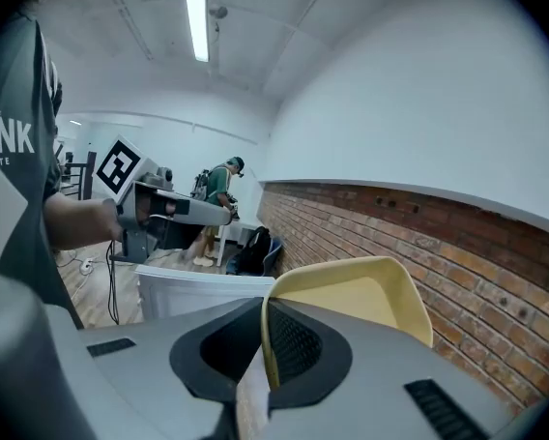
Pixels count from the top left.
The distance between the lens and the point at column 334, row 119 is 3 feet.
The point at column 249, row 97 sits 8 feet from the camera.
Of the point at column 304, row 150 and the container at column 350, row 291, the camera is farther from the point at column 304, row 150.
Of the two, the point at column 154, row 287 and the point at column 166, row 114, the farther is the point at column 166, row 114.
In the real scene, the point at column 249, row 97 and the container at column 350, row 291 are separated by 11 feet, point to point.
The distance from the camera to the point at column 164, row 157 comes out to 7 feet.
